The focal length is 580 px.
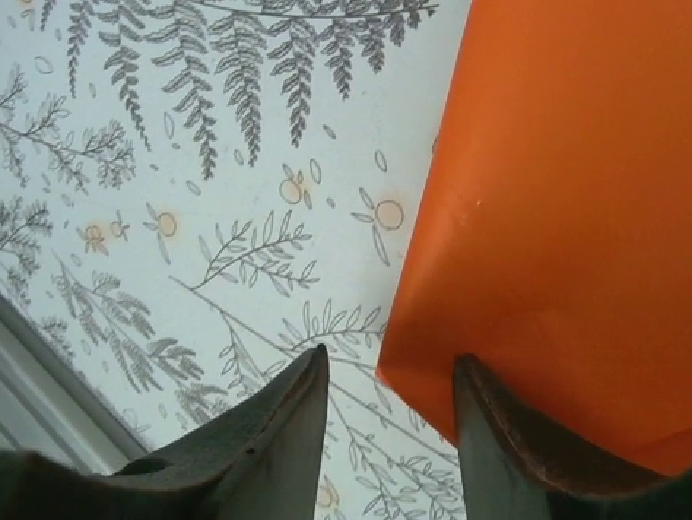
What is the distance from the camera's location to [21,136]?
0.25m

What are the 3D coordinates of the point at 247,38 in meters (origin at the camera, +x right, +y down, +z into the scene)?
(-0.028, -0.064, 0.174)

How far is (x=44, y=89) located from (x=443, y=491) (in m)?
0.21

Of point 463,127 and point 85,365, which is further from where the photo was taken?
point 85,365

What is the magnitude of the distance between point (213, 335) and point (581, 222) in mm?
129

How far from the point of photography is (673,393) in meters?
0.12

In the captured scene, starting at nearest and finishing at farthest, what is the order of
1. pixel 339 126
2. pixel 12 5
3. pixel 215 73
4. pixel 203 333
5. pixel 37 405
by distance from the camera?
pixel 339 126, pixel 215 73, pixel 203 333, pixel 12 5, pixel 37 405

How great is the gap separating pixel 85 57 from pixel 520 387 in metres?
0.19

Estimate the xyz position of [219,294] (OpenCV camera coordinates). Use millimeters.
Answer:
(-42, 12, 197)

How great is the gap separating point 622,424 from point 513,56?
90 mm

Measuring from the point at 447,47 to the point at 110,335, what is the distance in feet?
0.57

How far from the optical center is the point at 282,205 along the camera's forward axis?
0.18 m

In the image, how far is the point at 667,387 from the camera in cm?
12.3

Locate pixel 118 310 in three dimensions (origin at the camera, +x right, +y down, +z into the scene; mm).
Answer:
(-88, 20, 230)

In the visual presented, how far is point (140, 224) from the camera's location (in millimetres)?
214

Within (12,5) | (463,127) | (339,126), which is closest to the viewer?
(463,127)

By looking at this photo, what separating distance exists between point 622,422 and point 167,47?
0.573 feet

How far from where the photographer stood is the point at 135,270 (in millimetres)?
220

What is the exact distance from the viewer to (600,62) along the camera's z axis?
11.9 centimetres

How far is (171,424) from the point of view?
0.733 feet

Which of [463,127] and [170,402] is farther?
[170,402]

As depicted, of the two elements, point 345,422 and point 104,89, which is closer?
point 345,422

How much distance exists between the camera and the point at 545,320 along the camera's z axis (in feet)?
0.45
